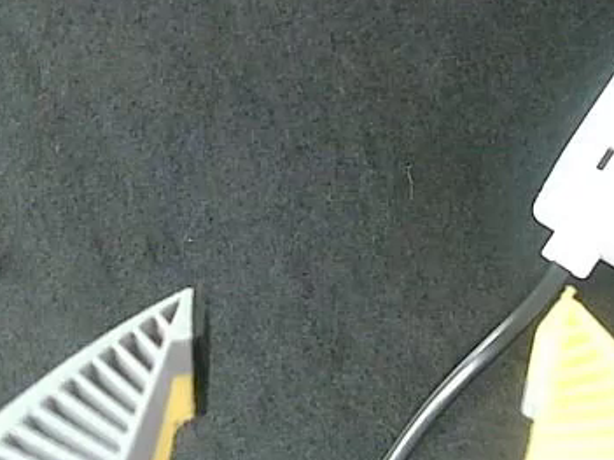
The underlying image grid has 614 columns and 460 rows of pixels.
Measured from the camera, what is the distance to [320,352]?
0.749 ft

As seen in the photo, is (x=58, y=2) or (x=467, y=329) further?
(x=58, y=2)

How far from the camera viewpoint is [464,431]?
0.219 m

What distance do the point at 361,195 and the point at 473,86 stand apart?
4.3cm

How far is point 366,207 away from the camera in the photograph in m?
0.230

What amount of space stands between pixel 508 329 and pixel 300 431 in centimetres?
6.3

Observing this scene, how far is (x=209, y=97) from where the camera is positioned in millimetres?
242

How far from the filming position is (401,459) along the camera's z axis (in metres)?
0.221

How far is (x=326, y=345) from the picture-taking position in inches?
8.98

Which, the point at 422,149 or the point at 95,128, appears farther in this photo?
the point at 95,128

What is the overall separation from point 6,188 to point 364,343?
126 mm

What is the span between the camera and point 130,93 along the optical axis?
247 mm

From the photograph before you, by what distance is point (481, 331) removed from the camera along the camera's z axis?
0.220 m

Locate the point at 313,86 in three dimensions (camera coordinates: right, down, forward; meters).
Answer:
(0.002, -0.043, 0.236)

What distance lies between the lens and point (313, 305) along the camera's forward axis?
0.754 ft

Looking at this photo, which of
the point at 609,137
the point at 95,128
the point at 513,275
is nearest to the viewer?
the point at 609,137

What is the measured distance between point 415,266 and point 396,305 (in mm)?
12

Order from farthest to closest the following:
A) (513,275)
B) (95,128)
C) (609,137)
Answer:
(95,128) > (513,275) > (609,137)

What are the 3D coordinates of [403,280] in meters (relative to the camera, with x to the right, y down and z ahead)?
(0.027, 0.014, 0.226)

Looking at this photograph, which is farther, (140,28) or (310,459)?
(140,28)

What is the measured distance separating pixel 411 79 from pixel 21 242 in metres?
0.132

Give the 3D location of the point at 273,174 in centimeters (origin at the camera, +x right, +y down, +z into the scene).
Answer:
(-1.0, -1.7, 23.6)

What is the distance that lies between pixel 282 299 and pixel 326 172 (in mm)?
39
